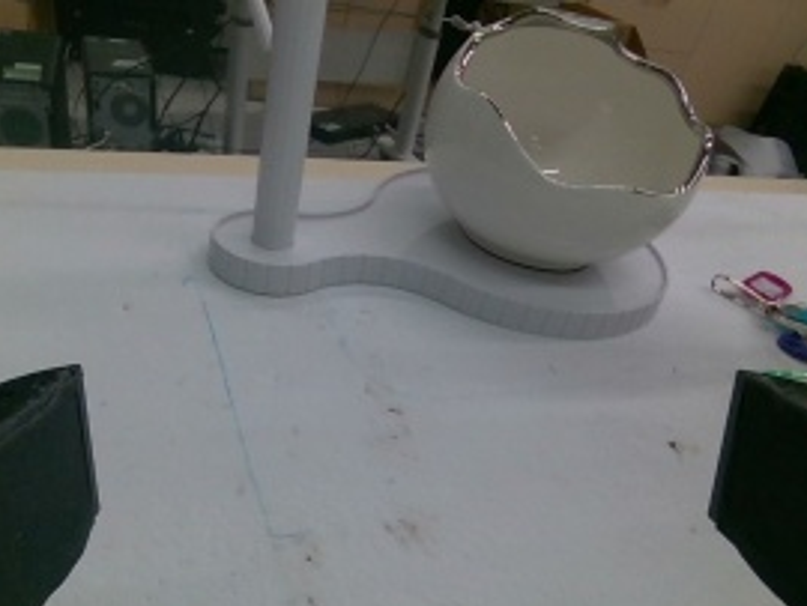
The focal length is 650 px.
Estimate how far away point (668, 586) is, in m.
0.204
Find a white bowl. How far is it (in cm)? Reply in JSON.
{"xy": [569, 141], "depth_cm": 36.8}
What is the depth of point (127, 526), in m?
0.191
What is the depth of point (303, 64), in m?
0.257
